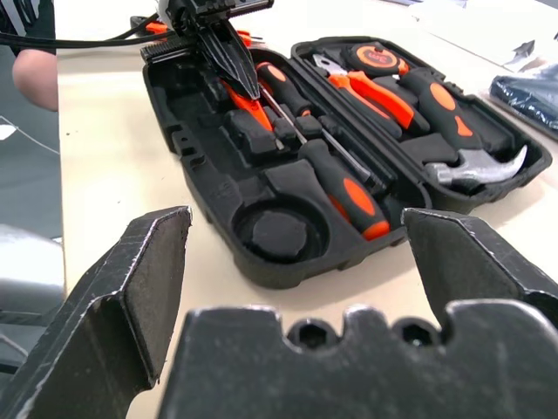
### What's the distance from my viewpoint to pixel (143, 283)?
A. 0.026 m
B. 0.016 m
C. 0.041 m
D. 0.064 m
D

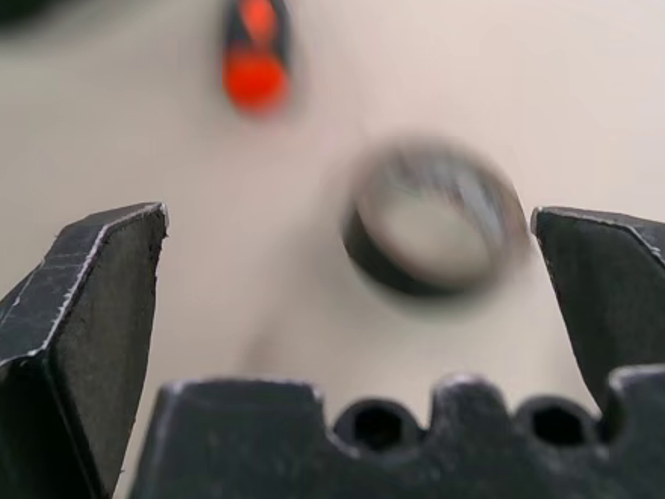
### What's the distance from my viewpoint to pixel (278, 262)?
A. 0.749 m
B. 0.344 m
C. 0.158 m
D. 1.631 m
C

